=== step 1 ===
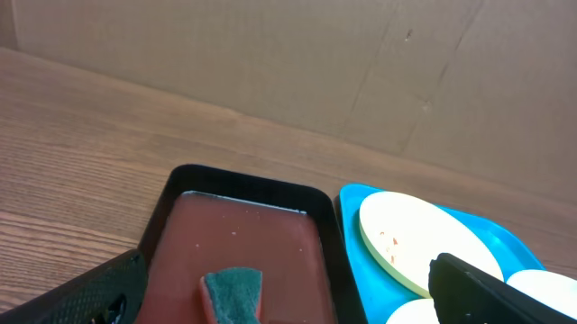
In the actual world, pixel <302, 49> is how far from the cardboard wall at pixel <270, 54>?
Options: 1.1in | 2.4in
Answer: 2.4in
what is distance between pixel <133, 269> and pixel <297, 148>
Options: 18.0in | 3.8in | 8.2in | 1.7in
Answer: 18.0in
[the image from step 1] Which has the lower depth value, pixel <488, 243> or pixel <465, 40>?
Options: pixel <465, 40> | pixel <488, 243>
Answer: pixel <488, 243>
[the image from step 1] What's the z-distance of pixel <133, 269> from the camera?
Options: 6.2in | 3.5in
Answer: 3.5in
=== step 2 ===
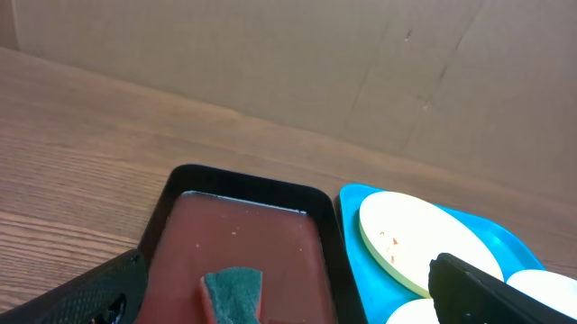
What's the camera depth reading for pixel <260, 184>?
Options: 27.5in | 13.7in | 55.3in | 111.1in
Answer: 13.7in
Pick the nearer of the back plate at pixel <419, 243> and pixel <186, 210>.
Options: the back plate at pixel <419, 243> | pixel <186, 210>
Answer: pixel <186, 210>
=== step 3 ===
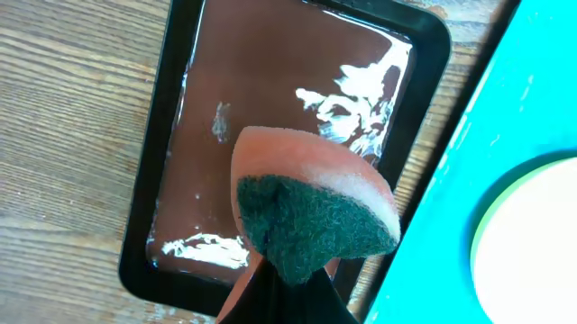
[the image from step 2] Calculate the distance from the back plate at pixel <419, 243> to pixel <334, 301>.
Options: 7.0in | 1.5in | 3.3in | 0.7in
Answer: 7.0in
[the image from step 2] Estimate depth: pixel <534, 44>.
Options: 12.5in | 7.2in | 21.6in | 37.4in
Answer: 21.6in
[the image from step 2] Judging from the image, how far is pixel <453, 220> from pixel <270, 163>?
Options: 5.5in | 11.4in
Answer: 11.4in
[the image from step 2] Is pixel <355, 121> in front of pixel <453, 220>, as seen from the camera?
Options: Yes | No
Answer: No
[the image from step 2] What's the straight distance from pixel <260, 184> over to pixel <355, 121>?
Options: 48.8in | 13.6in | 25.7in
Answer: 13.6in
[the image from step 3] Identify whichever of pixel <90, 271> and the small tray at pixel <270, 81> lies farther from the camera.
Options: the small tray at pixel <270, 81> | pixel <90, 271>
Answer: pixel <90, 271>
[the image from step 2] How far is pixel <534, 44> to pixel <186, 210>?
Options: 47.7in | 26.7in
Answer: 26.7in
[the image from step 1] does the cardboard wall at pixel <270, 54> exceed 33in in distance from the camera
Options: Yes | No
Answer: No
